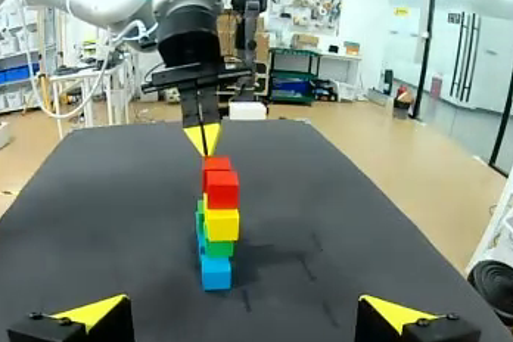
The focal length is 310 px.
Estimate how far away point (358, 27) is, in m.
4.19
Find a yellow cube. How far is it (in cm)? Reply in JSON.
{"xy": [221, 223], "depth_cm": 30.8}
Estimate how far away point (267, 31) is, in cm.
399.6
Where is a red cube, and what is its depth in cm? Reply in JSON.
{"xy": [221, 180], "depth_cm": 30.7}
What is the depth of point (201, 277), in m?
0.35
